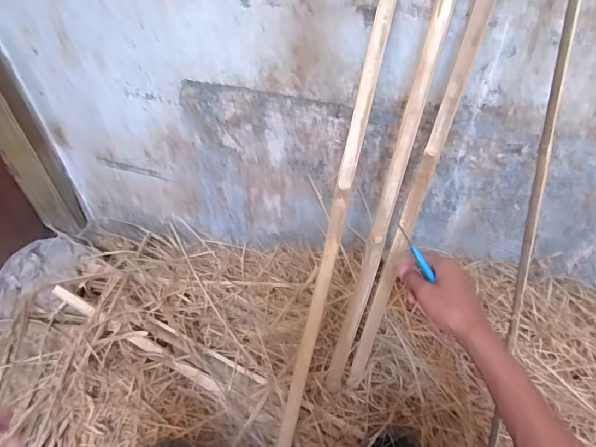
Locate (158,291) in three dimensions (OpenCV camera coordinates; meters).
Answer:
(-0.332, 0.164, 1.046)

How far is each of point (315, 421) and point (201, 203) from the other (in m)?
0.572

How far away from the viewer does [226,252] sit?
1.120 metres

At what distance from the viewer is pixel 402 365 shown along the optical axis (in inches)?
34.61

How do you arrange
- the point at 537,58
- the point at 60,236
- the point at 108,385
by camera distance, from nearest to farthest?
the point at 537,58 → the point at 108,385 → the point at 60,236

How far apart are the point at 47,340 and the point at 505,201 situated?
1.068m

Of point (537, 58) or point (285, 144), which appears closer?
point (537, 58)

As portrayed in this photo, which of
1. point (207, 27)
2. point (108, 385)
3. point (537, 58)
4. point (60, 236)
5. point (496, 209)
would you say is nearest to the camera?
point (537, 58)

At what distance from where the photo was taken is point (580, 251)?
836 millimetres

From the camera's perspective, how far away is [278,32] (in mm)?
718

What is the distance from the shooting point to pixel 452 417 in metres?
0.807

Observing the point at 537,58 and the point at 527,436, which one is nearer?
the point at 527,436

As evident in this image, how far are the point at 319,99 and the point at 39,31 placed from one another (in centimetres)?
55.0

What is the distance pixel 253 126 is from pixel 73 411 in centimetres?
70.9

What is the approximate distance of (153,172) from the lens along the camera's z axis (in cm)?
105.4

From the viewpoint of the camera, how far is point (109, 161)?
108.1 centimetres

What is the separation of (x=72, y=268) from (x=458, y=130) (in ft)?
3.266

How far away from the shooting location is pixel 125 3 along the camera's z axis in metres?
0.762

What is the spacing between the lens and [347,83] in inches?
29.31

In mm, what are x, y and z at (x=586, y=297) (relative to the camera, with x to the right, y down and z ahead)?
(584, 150, 847)

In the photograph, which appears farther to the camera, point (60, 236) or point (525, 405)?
point (60, 236)

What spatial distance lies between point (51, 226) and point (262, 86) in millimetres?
769

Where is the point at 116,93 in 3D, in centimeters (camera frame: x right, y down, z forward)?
(-36.7, -26.4, 90.7)
